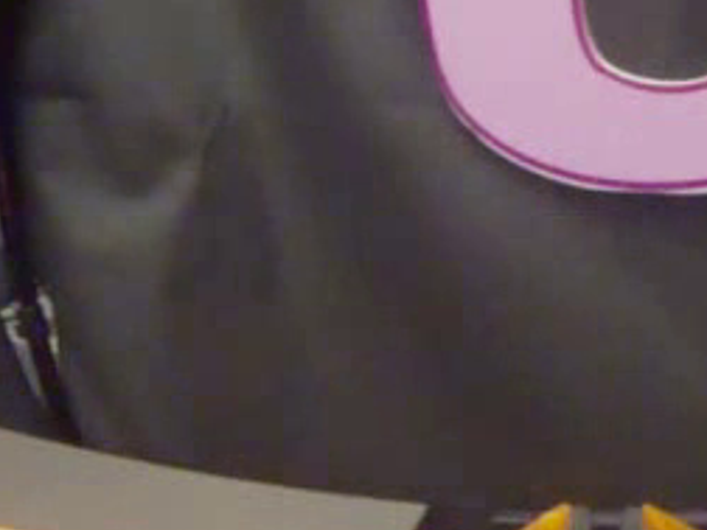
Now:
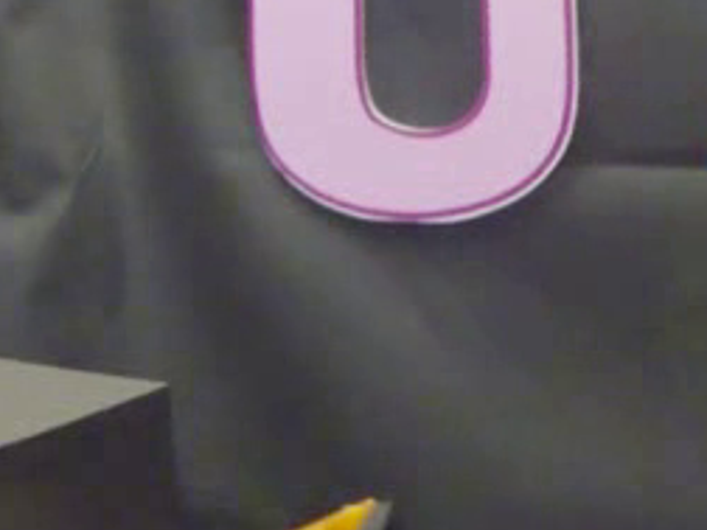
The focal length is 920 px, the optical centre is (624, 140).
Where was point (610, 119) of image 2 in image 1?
out of view
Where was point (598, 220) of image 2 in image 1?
out of view
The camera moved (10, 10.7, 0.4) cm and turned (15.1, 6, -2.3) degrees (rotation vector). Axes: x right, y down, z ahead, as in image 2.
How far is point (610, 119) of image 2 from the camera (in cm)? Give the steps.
Same point in image 1: out of view, so can't triangulate
Depth by eye ≈ 46.7 cm
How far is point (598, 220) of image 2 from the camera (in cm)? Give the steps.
Same point in image 1: out of view, so can't triangulate
Depth by eye ≈ 46.8 cm
